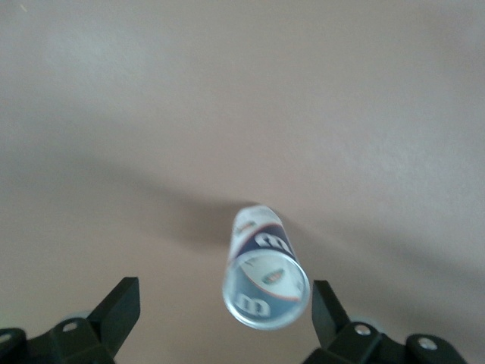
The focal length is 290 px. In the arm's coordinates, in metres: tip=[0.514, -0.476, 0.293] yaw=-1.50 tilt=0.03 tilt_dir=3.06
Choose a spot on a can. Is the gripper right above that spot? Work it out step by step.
Can: pixel (255, 302)
Going straight down, the gripper lands at: (239, 201)
Error right in the image ≈ 0.019 m
Error up in the image ≈ -0.077 m
Image right, in the arm's axes = (cos(yaw), sin(yaw)) = (cos(-1.50), sin(-1.50)) = (0.071, -0.997)
Image up, in the arm's axes = (-sin(yaw), cos(yaw)) = (0.997, 0.071)
Move = error right × image right + error up × image up = 0.019 × (0.071, -0.997) + (-0.077) × (0.997, 0.071) = (-0.075, -0.024) m
New position = tip + move = (0.514, -0.476) + (-0.075, -0.024) = (0.439, -0.500) m
Length of the move = √((-0.075)² + (-0.024)²) = 0.079 m
Lined up (within 0.02 m)? 0.079 ≥ 0.02, so no
